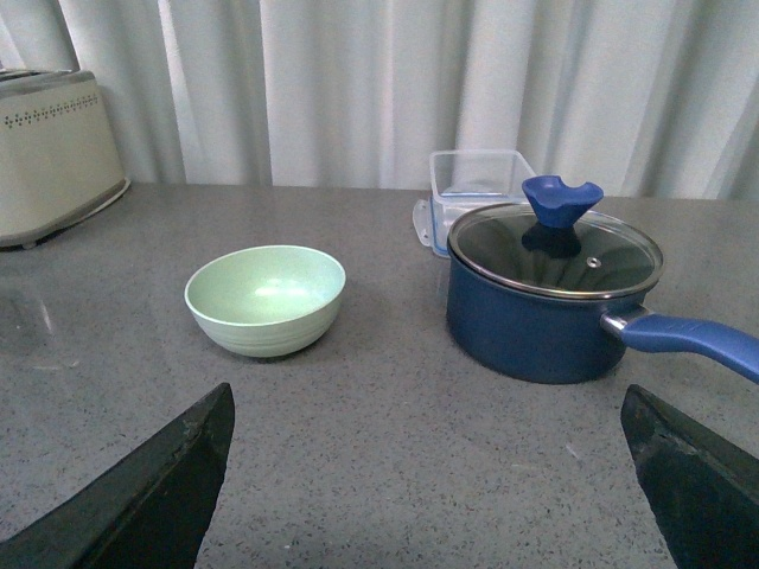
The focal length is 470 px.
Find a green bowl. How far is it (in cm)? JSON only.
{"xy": [262, 301], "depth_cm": 45.8}
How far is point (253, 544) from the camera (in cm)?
26.4
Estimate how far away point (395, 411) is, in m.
0.350
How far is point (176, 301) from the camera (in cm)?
48.1
